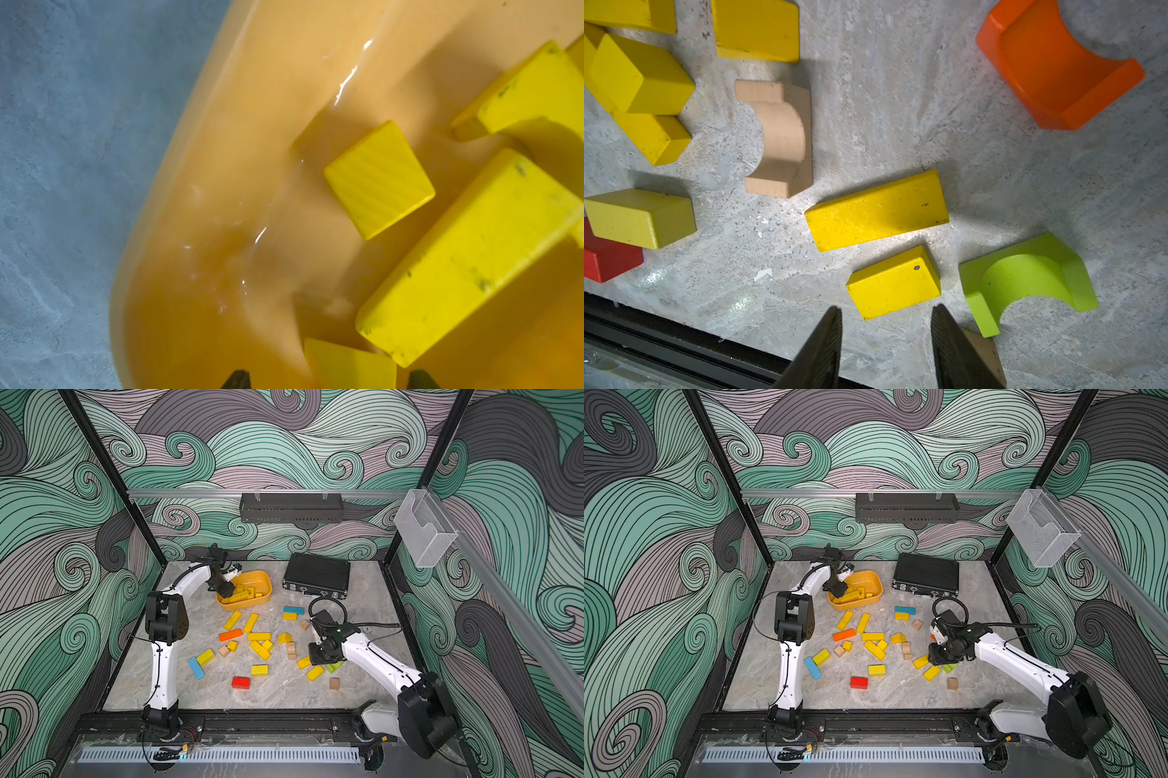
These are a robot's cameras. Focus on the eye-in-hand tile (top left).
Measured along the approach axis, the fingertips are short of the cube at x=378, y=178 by 30mm.
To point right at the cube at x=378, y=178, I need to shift 18mm to the right and 59mm up.
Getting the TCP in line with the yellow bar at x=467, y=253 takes 53mm to the right and 34mm up.
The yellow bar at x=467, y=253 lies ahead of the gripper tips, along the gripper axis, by 24mm.
